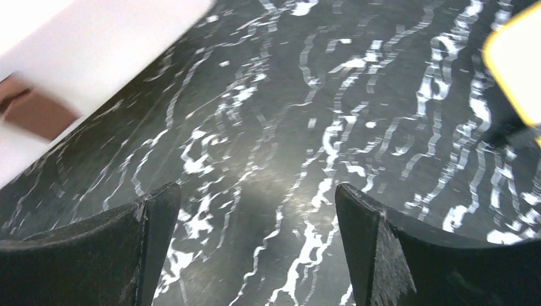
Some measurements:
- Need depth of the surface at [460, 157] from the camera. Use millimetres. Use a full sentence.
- The scene depth at the surface at [460, 157] is 278 mm.
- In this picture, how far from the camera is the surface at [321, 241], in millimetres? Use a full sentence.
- Measured from the camera, the surface at [321, 241] is 254 mm away.
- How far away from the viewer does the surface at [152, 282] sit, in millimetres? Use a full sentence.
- The z-distance from the camera to the surface at [152, 282] is 114 mm.
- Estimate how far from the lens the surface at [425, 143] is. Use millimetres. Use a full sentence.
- Along the camera's viewing axis, the surface at [425, 143] is 277 mm out.
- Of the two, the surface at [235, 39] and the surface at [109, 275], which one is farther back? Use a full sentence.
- Given the surface at [235, 39] and the surface at [109, 275], the farther one from the lens is the surface at [235, 39].
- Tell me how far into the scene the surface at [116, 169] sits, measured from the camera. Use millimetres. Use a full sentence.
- The range from the camera to the surface at [116, 169] is 247 mm.
